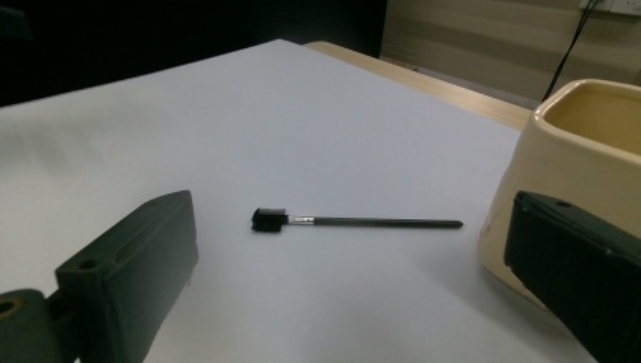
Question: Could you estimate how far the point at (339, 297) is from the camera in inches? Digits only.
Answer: 8.2

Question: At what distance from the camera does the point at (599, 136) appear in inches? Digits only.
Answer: 7.7

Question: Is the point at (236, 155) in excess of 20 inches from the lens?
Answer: no

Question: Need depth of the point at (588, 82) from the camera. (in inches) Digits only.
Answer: 7.3

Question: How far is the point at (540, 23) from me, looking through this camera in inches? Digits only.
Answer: 45.7

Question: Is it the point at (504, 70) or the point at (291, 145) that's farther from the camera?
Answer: point at (504, 70)

